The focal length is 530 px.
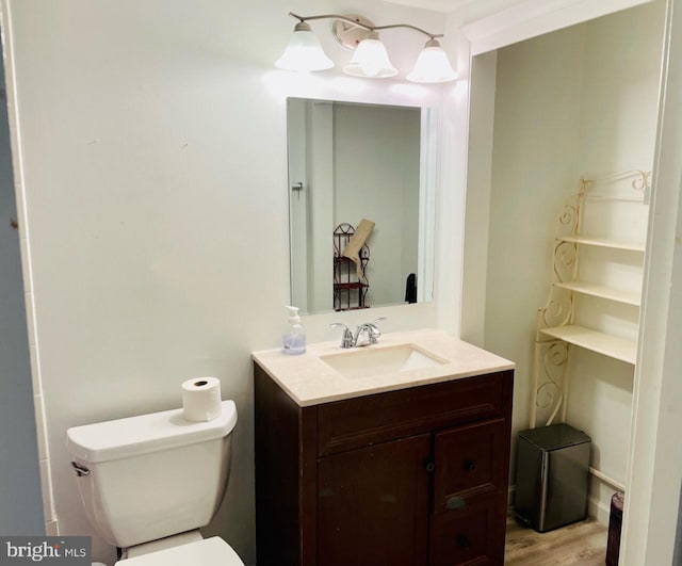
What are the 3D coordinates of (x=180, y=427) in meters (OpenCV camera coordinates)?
(-0.50, 0.45, 1.65)

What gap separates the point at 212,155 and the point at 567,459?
2013 millimetres

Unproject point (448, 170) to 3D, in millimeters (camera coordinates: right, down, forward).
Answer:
(445, -470, 2211)

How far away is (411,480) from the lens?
1749 millimetres

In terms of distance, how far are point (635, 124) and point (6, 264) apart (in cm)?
247

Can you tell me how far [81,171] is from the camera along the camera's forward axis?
5.38ft

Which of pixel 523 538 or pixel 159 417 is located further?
pixel 523 538

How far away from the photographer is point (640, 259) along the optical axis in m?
2.30

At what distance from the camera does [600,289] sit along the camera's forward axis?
2.40 m

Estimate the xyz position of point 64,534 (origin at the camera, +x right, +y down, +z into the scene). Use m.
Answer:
(-0.91, 0.83, 1.75)

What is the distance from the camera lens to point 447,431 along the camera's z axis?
1789 mm

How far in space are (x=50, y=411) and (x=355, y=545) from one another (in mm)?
1055

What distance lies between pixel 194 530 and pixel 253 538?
434 millimetres

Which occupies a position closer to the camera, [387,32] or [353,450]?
[353,450]

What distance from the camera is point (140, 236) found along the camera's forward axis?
1745 mm

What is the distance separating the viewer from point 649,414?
18.3 inches

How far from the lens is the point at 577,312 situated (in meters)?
2.62

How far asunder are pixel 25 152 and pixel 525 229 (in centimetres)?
201

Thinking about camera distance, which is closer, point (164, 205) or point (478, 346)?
point (164, 205)

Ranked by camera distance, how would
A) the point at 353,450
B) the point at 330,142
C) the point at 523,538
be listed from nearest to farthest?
the point at 353,450 → the point at 330,142 → the point at 523,538

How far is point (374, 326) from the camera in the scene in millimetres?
2131

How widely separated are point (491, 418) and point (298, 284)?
85cm

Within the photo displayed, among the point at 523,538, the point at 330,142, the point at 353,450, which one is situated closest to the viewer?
the point at 353,450
